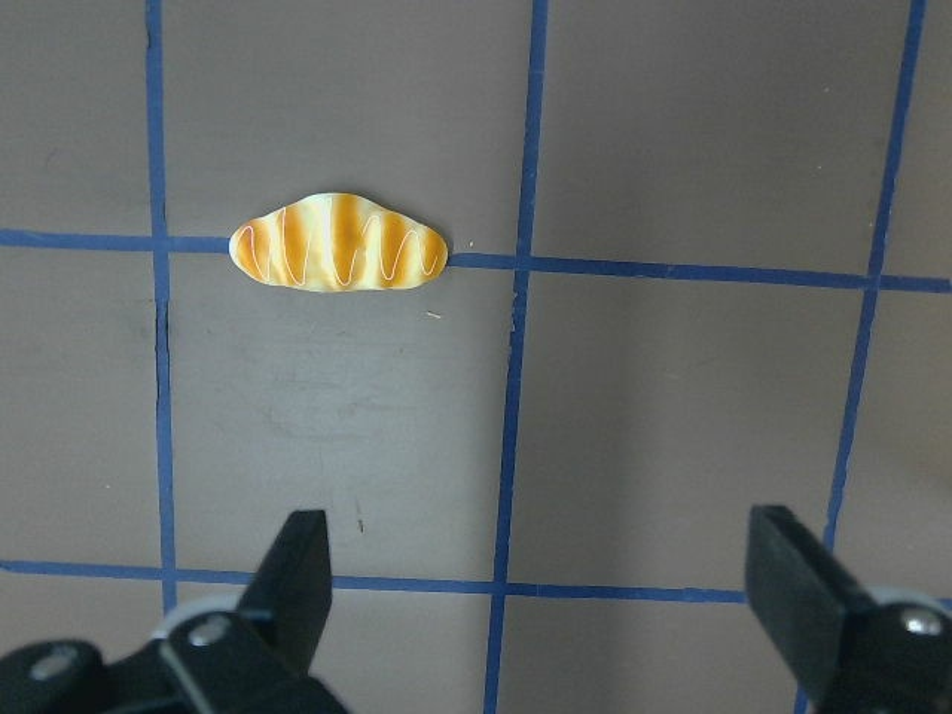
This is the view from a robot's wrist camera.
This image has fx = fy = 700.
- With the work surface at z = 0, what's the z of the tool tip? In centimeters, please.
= 31.6
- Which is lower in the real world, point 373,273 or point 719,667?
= point 719,667
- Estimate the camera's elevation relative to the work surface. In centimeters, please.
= 46.4
